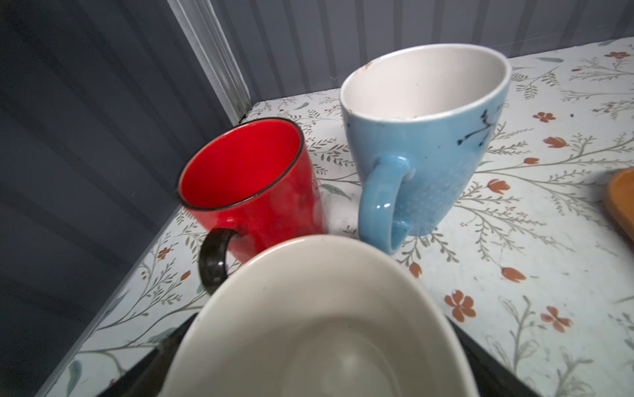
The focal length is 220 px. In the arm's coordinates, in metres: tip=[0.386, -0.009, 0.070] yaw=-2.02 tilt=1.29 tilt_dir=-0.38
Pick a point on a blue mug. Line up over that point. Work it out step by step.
Blue mug: at (428, 154)
Spot straight below the gripper: (339, 359)
Gap right in the picture ≈ 0.062 m
Gap up in the picture ≈ 0.054 m
Picture right, in the arm's axes = (cos(yaw), sin(yaw)) = (cos(-2.02), sin(-2.02)) = (-0.434, -0.901)
Picture up, in the arm's axes = (-sin(yaw), cos(yaw)) = (0.901, -0.434)
Move = gap right × picture right + gap up × picture up = 0.062 × (-0.434, -0.901) + 0.054 × (0.901, -0.434) = (0.022, -0.079) m
New position = tip + move = (0.386, -0.009) + (0.022, -0.079) = (0.408, -0.088) m
Length of the move = √(0.022² + (-0.079)²) = 0.082 m
Lined up to begin with (within 0.02 m)? 0.082 ≥ 0.02, so no
